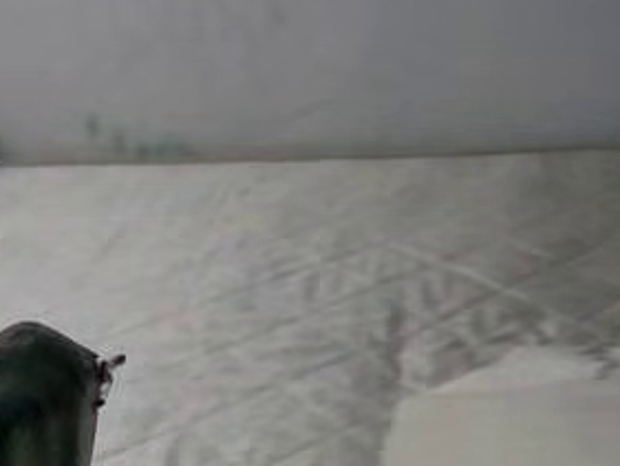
- If I'm looking through this camera, how far away is the surface at (601, 230) in inches?
- I'd say 41.7 inches.
- Depth estimate for the surface at (62, 281), please. (Unit: inches)
- 42.1 inches or so.
- Length of the straight line joining the surface at (610, 380) and the surface at (193, 297) in inches?
- Looks like 21.9 inches.
- Estimate depth: the surface at (382, 197). (Unit: inches)
- Somewhere near 48.2 inches.
- What's the depth to the surface at (102, 292) in inches?
- Looks like 40.8 inches.
- Which object has the greater depth, the surface at (193, 297) or the surface at (610, 380)?
- the surface at (193, 297)
